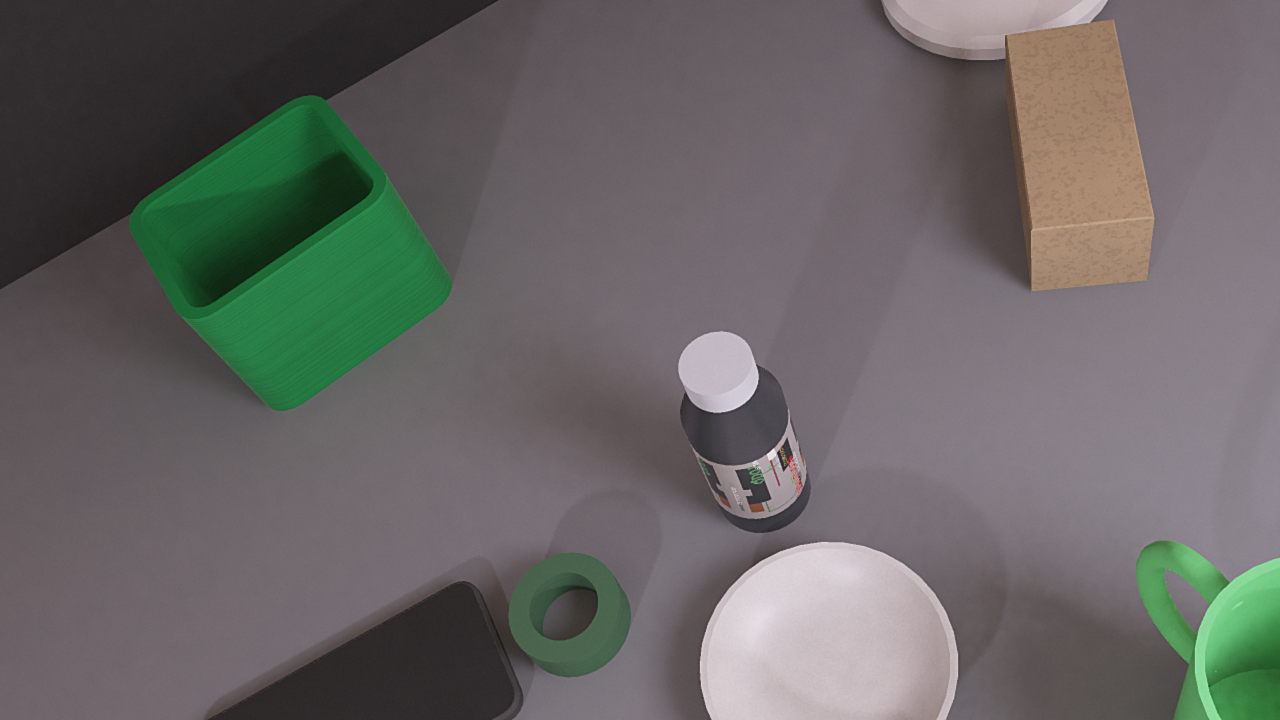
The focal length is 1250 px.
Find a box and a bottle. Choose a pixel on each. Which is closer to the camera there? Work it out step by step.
Box: pixel (1077, 158), depth ≈ 57.8 cm
Bottle: pixel (742, 434), depth ≈ 50.2 cm
Compare the depths: 50.2 < 57.8
Closer: bottle
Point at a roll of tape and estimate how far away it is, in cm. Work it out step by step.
Location: (547, 590)
Opposite edges: (536, 565), (602, 665)
Apparent size = √((602 - 536)² + (665 - 565)²) = 120 px
True size ≈ 5.4 cm
Depth = focal length × true size / apparent size = 1250 × 5.4 / 120 = 56.2 cm
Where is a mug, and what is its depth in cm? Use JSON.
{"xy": [1228, 630], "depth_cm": 43.1}
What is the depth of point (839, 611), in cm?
53.3
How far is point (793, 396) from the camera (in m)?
0.603
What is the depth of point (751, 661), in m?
0.530
